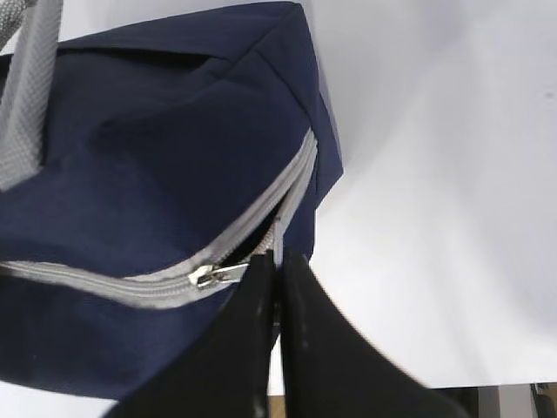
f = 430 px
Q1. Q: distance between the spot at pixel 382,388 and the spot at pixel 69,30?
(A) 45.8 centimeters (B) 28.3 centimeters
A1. (A)

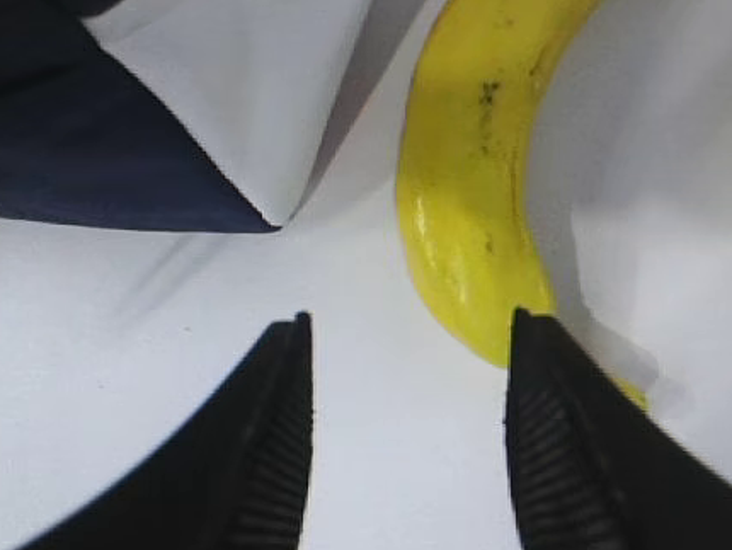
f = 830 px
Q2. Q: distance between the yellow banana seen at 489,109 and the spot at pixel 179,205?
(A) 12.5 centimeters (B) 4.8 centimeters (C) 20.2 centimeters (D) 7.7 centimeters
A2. (D)

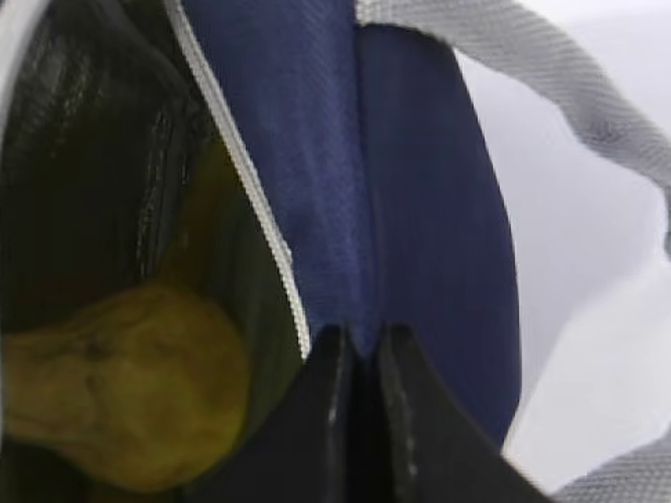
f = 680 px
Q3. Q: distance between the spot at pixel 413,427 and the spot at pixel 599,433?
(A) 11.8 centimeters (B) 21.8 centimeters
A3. (B)

